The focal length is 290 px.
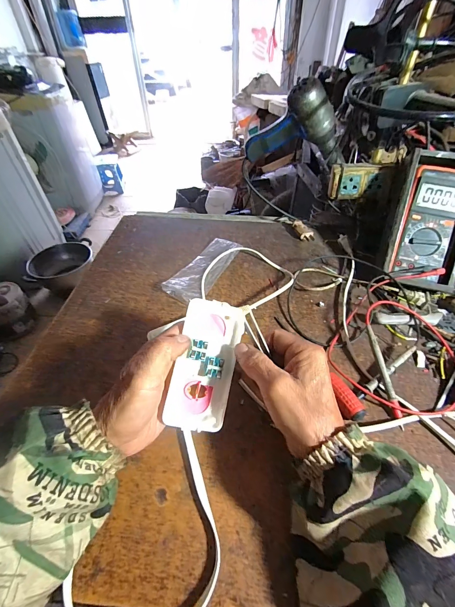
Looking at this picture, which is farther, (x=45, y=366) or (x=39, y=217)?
(x=39, y=217)

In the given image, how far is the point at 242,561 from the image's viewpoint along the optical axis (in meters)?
0.241

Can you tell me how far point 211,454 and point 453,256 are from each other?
18.10 inches

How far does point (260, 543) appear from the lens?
24.9cm

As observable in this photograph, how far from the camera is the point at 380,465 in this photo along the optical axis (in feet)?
0.671

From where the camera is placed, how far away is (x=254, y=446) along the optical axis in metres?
0.300

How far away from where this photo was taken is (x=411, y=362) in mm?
386

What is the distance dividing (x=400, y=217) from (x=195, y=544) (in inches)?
19.54

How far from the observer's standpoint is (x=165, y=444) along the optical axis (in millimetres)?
311

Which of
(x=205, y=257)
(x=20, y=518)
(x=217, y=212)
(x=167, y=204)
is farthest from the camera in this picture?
(x=167, y=204)

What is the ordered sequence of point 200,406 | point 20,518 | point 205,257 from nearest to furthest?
point 20,518 → point 200,406 → point 205,257

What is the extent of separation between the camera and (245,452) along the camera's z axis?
0.298 m

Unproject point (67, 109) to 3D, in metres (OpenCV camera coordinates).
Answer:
(-1.109, -1.339, 1.986)

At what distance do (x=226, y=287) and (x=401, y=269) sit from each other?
0.941 feet

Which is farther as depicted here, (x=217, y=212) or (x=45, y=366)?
(x=217, y=212)

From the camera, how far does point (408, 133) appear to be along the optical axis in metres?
0.534

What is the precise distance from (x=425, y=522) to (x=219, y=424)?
0.173m

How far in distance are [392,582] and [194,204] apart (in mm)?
2167

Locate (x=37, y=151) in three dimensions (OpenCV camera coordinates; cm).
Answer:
(-113.6, -91.1, 172.0)

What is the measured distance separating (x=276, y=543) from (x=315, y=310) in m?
0.296

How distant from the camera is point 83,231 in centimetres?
203.1

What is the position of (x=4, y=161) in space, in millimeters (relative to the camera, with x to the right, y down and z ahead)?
(-1040, -663, 1340)

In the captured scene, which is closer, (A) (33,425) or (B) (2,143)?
(A) (33,425)
